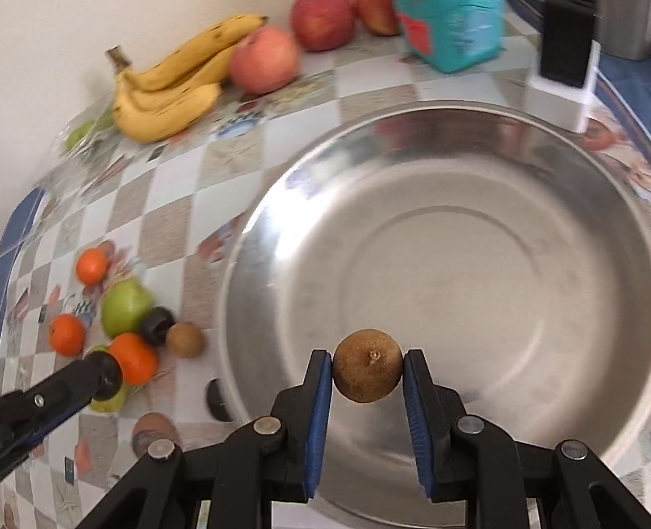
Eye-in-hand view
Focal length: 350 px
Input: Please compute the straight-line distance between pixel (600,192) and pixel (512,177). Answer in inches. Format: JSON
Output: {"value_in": 2.3}
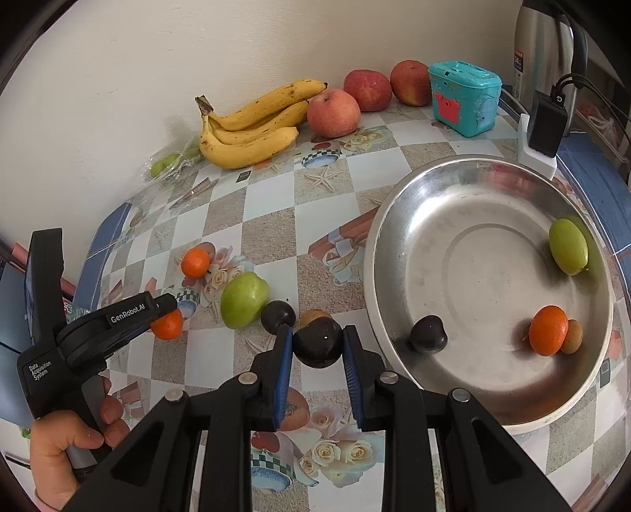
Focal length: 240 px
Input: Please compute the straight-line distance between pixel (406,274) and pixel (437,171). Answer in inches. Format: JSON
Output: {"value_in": 3.9}
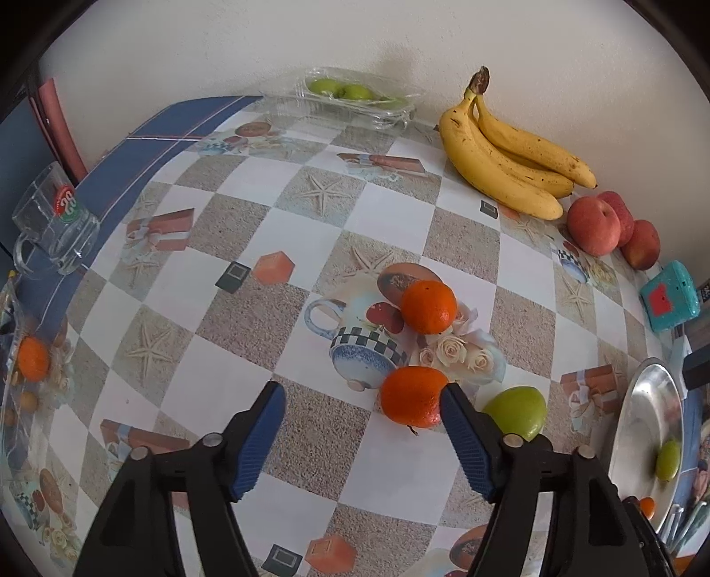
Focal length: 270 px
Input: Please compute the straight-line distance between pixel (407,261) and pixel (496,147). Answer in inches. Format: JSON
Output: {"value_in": 8.4}
